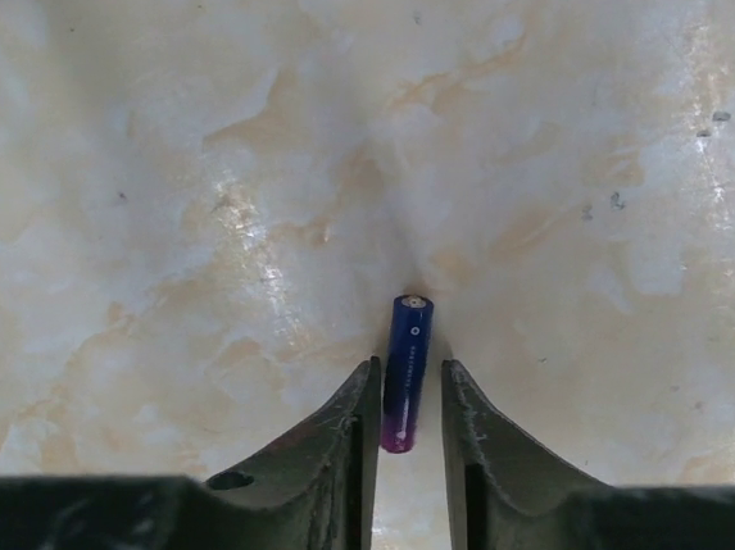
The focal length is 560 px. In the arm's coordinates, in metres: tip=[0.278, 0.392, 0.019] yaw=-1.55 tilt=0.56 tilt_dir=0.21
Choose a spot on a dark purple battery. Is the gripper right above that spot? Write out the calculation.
Dark purple battery: at (411, 317)
Where the gripper would land: (410, 371)
Offset right in the picture: about 0.000 m
Offset up in the picture: about 0.017 m
Picture right, in the arm's axes = (cos(yaw), sin(yaw)) = (cos(-1.55), sin(-1.55)) = (0.021, -1.000)
Picture up, in the arm's axes = (-sin(yaw), cos(yaw)) = (1.000, 0.021)
Move = offset right * picture right + offset up * picture up = 0.000 * (0.021, -1.000) + 0.017 * (1.000, 0.021) = (0.017, 0.000) m
Target = tip + move = (0.278, 0.392) + (0.017, 0.000) = (0.295, 0.392) m
Distance to move = sqrt(0.017^2 + 0.000^2) = 0.017 m
Lined up (within 0.02 m)? 0.017 < 0.02, so yes
